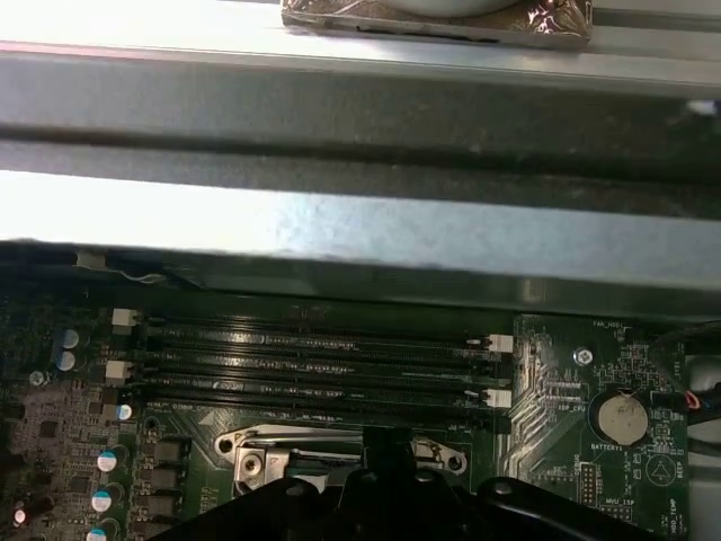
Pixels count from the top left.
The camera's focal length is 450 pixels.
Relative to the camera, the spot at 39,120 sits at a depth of 4cm.
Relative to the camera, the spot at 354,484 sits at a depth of 11cm.
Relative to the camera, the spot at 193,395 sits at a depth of 18cm.
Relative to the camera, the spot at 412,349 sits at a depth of 19cm.
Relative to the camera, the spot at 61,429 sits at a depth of 18cm.
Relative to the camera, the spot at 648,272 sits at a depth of 4cm.
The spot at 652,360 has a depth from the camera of 19cm.
